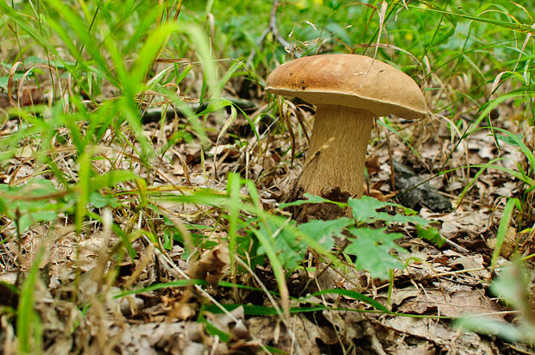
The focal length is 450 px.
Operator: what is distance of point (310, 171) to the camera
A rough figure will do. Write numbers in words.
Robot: forty-one centimetres
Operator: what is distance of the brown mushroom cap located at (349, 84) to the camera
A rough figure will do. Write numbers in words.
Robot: thirty-four centimetres
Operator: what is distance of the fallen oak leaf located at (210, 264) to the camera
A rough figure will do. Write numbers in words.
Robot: twenty-six centimetres
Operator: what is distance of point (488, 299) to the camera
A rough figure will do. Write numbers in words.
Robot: thirty-three centimetres
